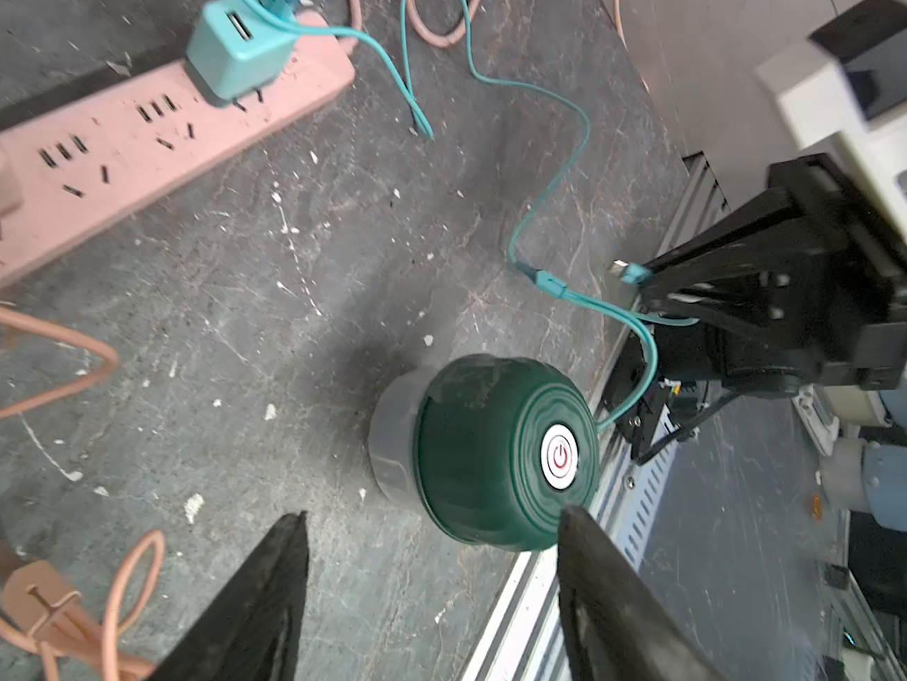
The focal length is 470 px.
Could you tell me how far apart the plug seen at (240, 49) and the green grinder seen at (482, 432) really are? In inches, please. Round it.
7
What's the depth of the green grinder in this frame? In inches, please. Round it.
8
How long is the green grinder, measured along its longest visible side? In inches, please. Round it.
5
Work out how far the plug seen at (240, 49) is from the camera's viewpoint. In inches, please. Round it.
8
